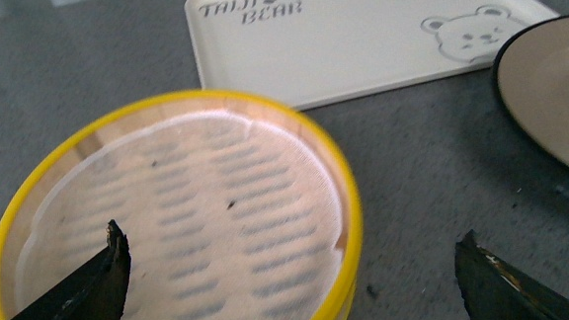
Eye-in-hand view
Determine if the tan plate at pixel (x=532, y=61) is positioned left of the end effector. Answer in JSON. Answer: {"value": false}
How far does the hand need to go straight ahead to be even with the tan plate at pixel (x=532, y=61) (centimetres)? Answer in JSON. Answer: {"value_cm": 25.6}
